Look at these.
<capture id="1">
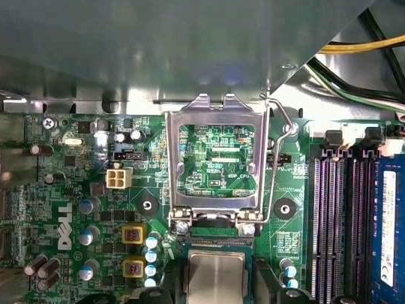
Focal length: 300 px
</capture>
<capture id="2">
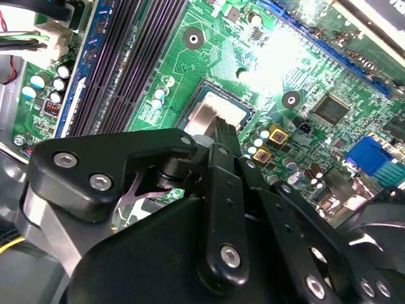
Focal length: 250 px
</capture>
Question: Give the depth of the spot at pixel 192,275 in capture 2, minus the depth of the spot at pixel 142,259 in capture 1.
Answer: -97 millimeters

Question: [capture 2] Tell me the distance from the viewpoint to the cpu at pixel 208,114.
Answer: roughly 165 millimeters

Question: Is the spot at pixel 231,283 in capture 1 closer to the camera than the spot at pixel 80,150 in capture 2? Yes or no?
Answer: no

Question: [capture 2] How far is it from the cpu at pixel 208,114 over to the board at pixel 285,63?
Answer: roughly 57 millimeters

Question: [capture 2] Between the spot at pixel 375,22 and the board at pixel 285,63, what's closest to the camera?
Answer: the spot at pixel 375,22

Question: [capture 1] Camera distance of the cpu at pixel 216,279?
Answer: roughly 156 millimeters

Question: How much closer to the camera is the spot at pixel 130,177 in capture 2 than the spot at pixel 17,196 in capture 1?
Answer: 65 millimeters

